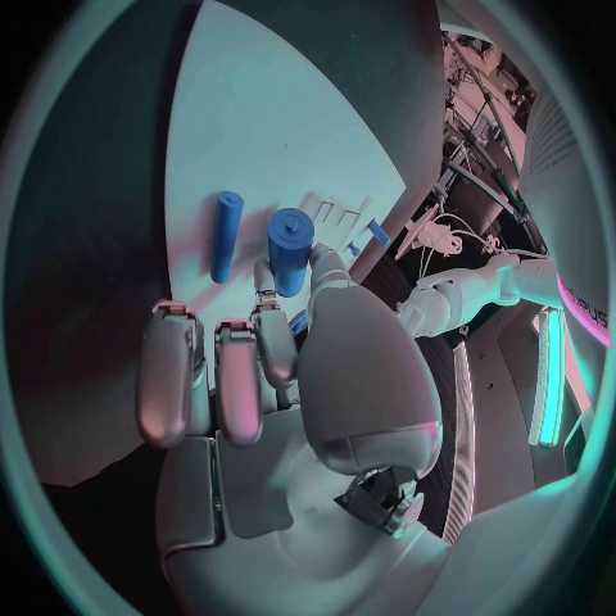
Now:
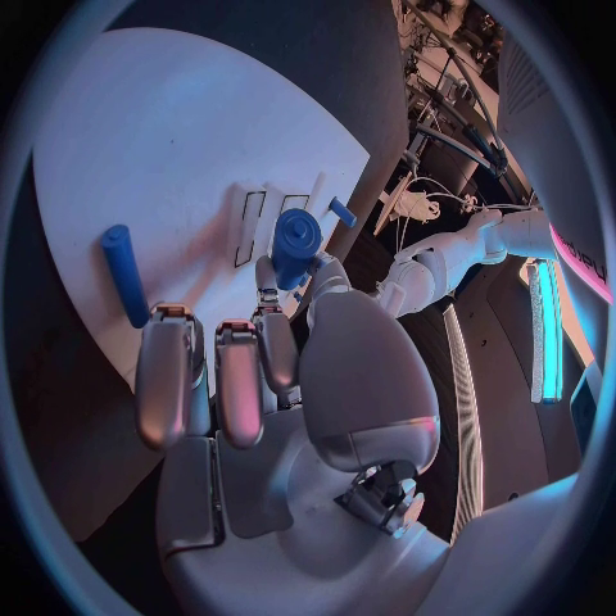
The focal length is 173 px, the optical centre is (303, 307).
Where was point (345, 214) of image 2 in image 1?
[380, 234]
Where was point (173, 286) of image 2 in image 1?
[247, 259]
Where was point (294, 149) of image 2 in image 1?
[355, 174]
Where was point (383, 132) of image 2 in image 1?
[419, 167]
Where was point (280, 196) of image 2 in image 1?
[341, 210]
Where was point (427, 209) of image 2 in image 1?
[450, 244]
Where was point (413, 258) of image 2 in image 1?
[434, 287]
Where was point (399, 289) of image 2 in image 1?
[419, 311]
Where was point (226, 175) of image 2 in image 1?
[309, 182]
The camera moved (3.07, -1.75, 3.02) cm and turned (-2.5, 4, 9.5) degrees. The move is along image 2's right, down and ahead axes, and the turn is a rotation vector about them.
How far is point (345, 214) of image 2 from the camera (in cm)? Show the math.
Same point in image 1: (380, 234)
Lens distortion: too large to triangulate
Depth ≈ 22.5 cm
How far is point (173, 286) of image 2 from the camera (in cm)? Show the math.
Same point in image 1: (247, 259)
Lens distortion: too large to triangulate
Depth ≈ 10.1 cm
